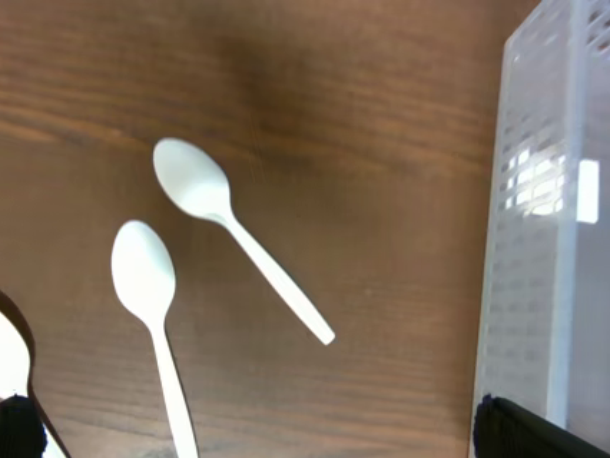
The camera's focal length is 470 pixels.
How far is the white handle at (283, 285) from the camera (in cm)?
30.3
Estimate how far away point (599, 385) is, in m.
0.306
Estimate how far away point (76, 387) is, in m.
0.279
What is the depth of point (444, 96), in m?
0.327
